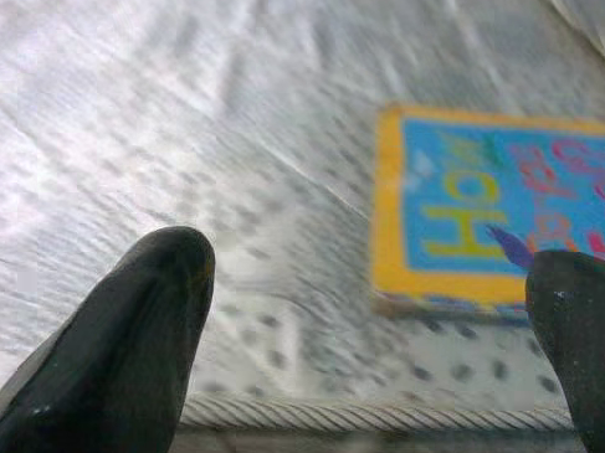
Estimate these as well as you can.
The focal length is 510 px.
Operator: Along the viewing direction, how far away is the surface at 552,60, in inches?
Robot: It's 15.5 inches away.
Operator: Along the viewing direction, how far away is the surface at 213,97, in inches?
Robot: It's 14.3 inches away.
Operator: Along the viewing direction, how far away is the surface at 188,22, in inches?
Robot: It's 18.0 inches away.
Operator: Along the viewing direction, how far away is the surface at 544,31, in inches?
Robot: It's 16.9 inches away.
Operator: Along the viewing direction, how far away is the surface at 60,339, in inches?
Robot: It's 2.7 inches away.
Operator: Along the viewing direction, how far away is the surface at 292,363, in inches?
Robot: It's 8.2 inches away.
